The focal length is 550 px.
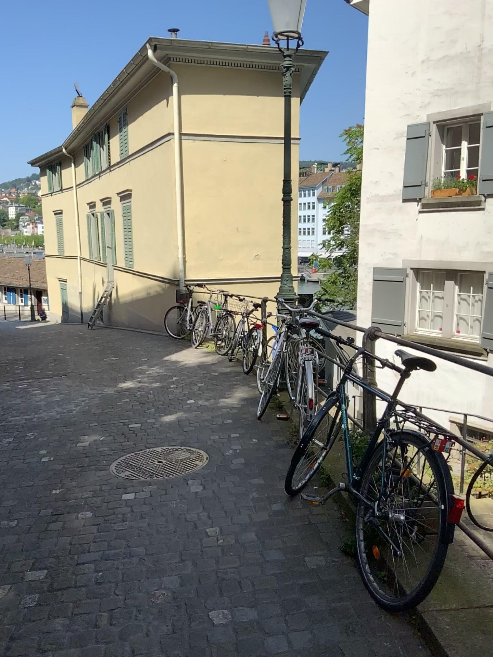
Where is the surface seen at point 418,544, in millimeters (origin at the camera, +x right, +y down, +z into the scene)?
(791, 1006, 2537)

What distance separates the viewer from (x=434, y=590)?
2.22m

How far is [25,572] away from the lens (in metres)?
2.60

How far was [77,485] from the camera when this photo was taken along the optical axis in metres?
3.63

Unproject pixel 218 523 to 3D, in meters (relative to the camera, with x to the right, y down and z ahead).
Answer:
(-0.16, 1.07, 2.97)

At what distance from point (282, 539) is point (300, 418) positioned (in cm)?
165

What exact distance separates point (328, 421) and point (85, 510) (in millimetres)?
1562

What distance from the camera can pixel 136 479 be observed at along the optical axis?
3.66m

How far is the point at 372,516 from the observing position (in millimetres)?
2484

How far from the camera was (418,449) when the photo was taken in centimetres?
227

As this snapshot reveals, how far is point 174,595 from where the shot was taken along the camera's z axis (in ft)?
7.72

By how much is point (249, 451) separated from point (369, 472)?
5.58ft

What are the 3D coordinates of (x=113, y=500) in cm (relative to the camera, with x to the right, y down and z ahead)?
(-82, 106, 335)

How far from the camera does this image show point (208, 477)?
3.65m

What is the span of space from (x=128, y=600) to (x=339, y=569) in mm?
935

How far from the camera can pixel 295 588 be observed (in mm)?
2363
